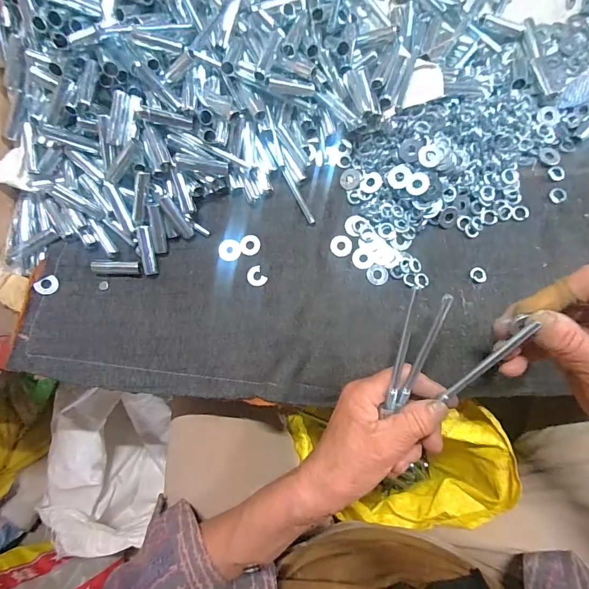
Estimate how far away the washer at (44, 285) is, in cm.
32.4
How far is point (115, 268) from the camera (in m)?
0.33
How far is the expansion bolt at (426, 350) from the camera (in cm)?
25.1
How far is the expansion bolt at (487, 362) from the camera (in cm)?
24.6
